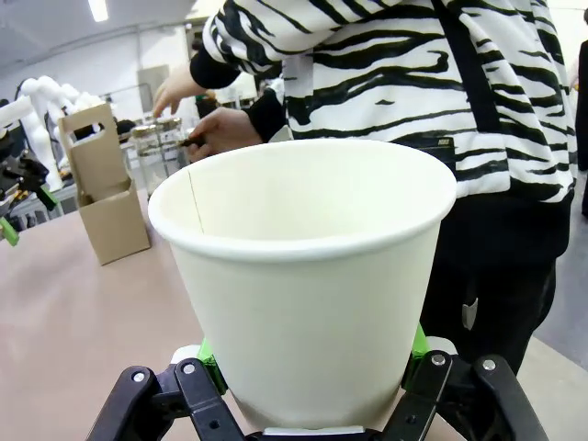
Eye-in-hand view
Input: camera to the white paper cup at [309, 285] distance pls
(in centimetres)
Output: The white paper cup at [309, 285] sits about 6.4 centimetres away.
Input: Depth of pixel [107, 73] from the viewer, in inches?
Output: Looks like 186.0 inches.
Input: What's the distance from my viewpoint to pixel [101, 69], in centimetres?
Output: Its depth is about 465.9 centimetres.
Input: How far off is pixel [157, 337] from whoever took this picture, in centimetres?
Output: I'd say 28.3 centimetres.
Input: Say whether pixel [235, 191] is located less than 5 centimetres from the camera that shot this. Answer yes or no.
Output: No
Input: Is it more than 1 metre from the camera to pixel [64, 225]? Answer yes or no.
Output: No
